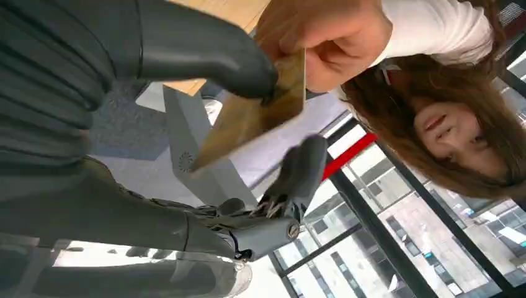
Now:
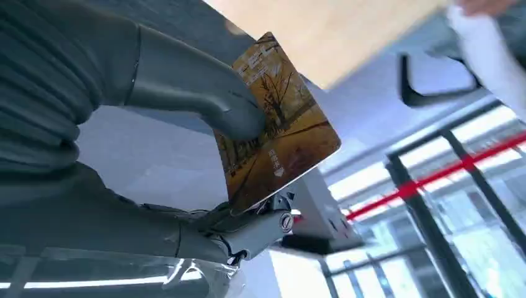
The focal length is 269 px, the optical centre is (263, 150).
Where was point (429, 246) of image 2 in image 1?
[365, 226]
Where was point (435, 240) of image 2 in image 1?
[369, 219]
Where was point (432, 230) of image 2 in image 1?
[365, 210]
